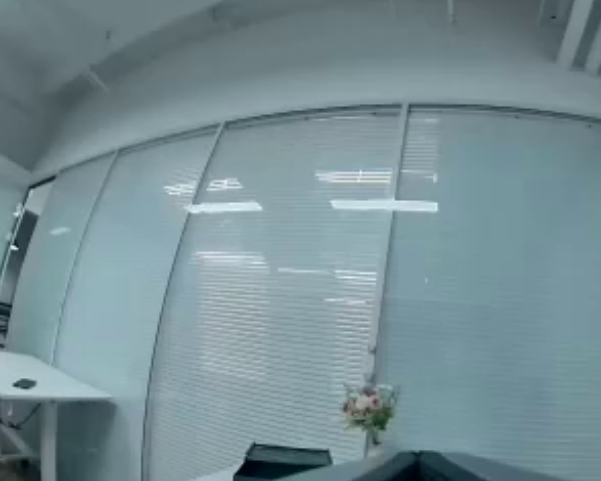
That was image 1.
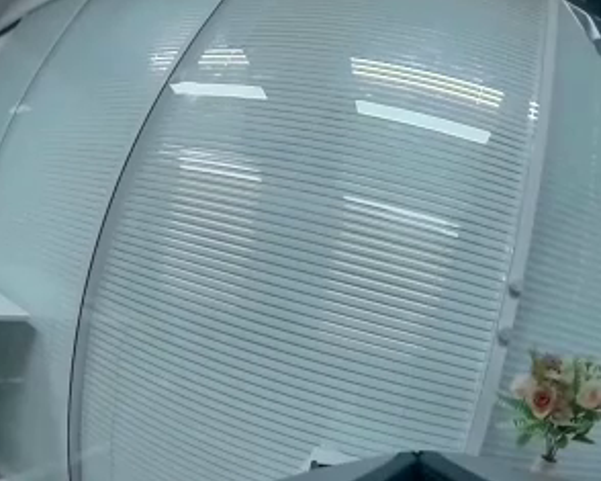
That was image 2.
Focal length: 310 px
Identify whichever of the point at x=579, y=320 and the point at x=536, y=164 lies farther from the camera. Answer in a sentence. Checking the point at x=579, y=320 against the point at x=536, y=164, the farther from the camera turns out to be the point at x=536, y=164.
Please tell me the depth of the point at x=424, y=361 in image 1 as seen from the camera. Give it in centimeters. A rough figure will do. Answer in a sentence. From the lens, the point at x=424, y=361 in image 1 is about 98 cm away.
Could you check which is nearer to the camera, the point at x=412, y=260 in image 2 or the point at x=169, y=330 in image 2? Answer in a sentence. Comparing how far the point at x=412, y=260 in image 2 and the point at x=169, y=330 in image 2 are from the camera, the nearer is the point at x=412, y=260 in image 2.
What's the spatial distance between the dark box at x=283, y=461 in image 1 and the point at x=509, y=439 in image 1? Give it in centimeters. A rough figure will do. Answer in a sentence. The dark box at x=283, y=461 in image 1 and the point at x=509, y=439 in image 1 sit about 76 cm from each other.
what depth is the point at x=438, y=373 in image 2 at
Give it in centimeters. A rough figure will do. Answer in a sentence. The range from the camera to the point at x=438, y=373 in image 2 is 56 cm.
